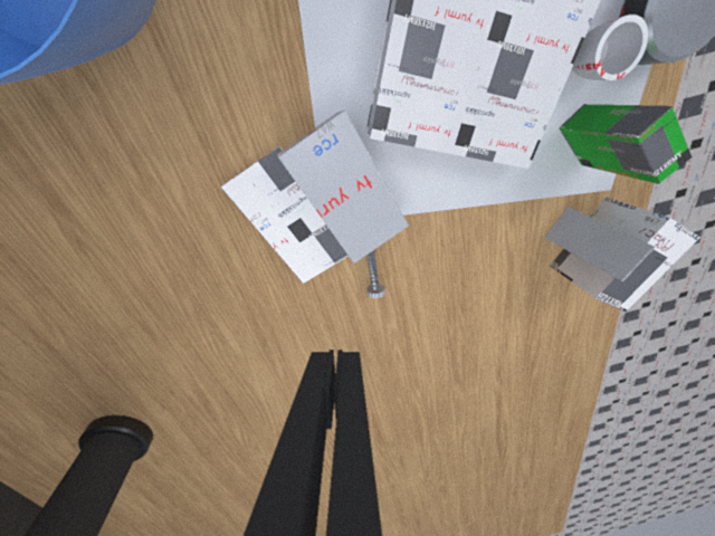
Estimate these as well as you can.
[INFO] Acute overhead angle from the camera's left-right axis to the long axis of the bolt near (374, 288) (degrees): 82 degrees
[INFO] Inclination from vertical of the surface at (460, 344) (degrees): 90 degrees
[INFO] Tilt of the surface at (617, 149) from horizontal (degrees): 90 degrees
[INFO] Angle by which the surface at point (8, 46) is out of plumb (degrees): 15 degrees
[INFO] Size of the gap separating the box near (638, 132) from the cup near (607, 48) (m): 0.02m
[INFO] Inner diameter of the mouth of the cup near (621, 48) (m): 0.04m
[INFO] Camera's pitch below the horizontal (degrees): 60 degrees
